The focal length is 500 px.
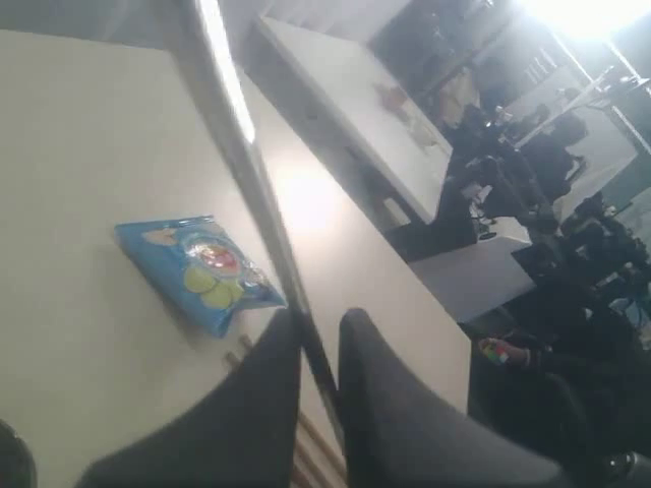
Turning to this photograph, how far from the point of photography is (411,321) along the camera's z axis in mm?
787

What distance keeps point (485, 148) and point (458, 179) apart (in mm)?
139

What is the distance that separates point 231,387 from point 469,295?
195.9cm

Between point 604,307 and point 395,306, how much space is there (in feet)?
4.110

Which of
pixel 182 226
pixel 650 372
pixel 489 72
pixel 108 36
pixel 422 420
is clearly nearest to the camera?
pixel 422 420

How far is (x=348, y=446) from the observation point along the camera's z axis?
0.324ft

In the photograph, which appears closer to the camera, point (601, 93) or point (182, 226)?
point (182, 226)

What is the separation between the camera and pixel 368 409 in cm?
7.4

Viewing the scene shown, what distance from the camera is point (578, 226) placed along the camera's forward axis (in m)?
2.195

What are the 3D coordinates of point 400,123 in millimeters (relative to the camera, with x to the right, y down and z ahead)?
(268, -345, 1760)

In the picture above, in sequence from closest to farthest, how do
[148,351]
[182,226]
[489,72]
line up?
[148,351]
[182,226]
[489,72]

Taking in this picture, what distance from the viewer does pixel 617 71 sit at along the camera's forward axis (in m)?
1.823

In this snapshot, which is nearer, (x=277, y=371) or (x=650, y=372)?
(x=277, y=371)

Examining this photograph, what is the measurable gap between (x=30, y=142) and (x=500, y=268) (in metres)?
1.717

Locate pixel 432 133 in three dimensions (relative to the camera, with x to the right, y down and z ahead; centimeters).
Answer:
(44.1, -35.8, 203.6)

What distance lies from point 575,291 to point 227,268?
1.670 m

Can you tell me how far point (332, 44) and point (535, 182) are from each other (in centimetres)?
83.2

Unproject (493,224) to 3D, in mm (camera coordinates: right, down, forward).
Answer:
(679, 10, 2008)

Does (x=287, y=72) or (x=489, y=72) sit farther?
(x=489, y=72)

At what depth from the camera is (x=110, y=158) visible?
0.492 m

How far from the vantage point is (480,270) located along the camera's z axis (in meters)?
1.894

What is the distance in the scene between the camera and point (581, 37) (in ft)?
8.274

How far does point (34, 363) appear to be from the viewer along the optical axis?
1.032 feet
